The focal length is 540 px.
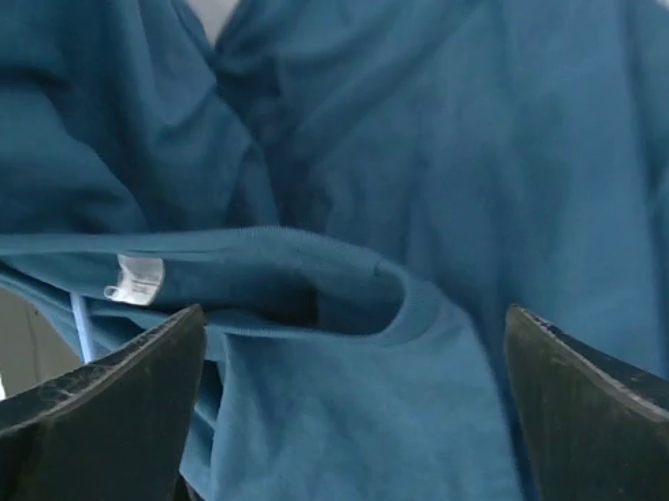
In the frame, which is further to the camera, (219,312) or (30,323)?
(30,323)

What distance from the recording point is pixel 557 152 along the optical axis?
8.38 inches

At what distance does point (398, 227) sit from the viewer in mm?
257

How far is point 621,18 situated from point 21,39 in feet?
0.728

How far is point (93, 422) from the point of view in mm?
88

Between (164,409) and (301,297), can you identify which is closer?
(164,409)

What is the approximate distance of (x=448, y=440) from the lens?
0.208 m

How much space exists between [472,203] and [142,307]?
0.476 ft

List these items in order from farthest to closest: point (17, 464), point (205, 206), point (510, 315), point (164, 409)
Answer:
point (205, 206)
point (510, 315)
point (164, 409)
point (17, 464)

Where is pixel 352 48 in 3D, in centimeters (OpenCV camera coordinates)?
(0.9, -10.1, 26.7)

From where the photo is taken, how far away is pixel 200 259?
175mm

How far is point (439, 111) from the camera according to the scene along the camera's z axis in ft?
0.815

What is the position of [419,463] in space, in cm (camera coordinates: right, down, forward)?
(3.4, 8.5, 21.2)

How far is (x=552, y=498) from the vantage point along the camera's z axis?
0.367 ft

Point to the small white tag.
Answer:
(132,277)

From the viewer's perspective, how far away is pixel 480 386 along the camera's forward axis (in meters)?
0.203

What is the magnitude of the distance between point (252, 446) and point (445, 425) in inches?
3.00

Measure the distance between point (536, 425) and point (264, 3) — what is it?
0.258m
